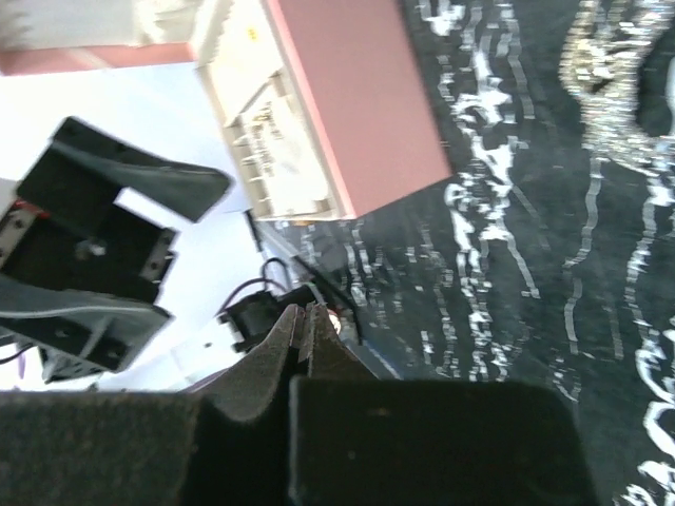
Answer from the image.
Given pixel (620, 181) and pixel (595, 300), return the one closer to the camera. -> pixel (620, 181)
Find the depth of pixel (253, 191). A rough figure will do. -> about 18 in
Tell me the distance from the camera to pixel (143, 336). A rough figure will do. -> about 9 in
I need the actual distance from pixel (143, 336) to pixel (351, 46), not the on-screen one. A rough figure will do. -> about 8 in
How far is pixel (341, 83) from me, looking through this camera? A rough figure will do. -> about 11 in
Need depth of pixel (351, 46) from the camera. A rough figure will do. -> about 11 in
does pixel (336, 210) exceed 25 in in distance from the camera
Write 1 for yes and 0 for no. -> 0
